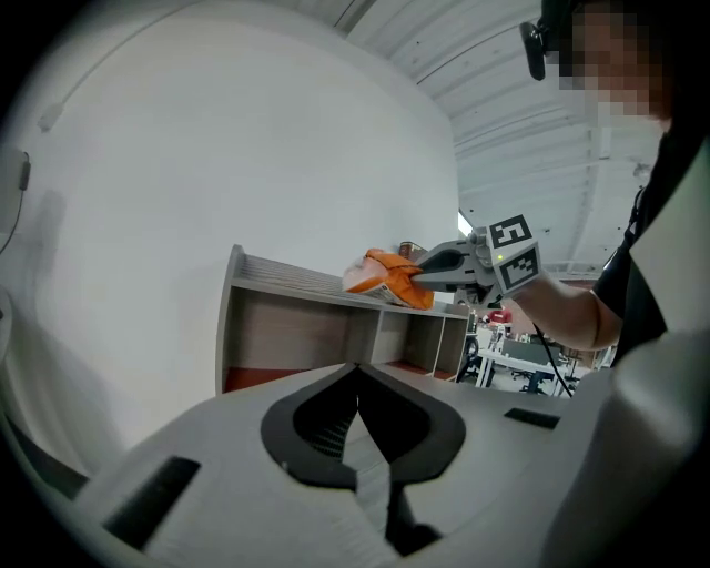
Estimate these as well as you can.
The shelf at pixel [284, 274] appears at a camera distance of 15 inches.
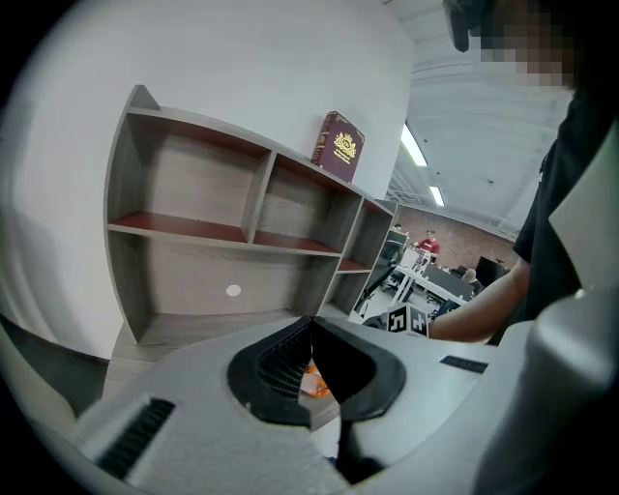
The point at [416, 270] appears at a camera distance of 88 inches.
